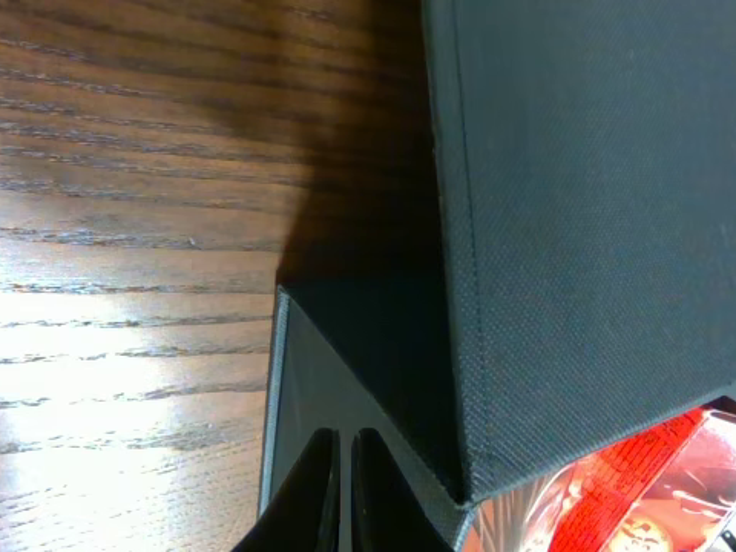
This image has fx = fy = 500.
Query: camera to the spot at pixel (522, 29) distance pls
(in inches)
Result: 3.4 in.
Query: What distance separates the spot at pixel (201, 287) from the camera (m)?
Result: 0.131 m.
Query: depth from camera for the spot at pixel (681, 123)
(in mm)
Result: 107 mm.
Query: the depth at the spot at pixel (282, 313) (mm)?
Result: 143 mm.
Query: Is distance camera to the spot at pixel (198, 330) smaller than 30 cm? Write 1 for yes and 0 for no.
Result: 1
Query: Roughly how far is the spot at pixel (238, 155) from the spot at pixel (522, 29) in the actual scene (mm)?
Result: 68 mm.
